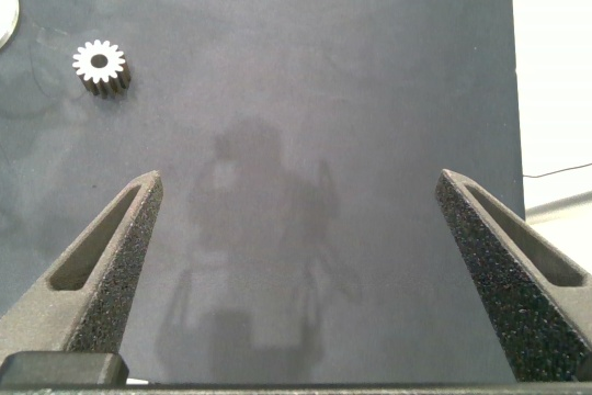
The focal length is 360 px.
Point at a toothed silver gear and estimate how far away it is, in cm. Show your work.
Pixel: (100, 65)
Edge pixels: (78, 76), (124, 60)
Span in the image = sqrt((124 - 78)**2 + (76 - 60)**2) = 49 px
True span ~ 4.0 cm
Depth = focal length * true span / span in the image = 360 * 4.0 / 49 = 29.4 cm
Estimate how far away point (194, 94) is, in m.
0.338
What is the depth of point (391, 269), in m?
0.320
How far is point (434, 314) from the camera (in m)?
0.316
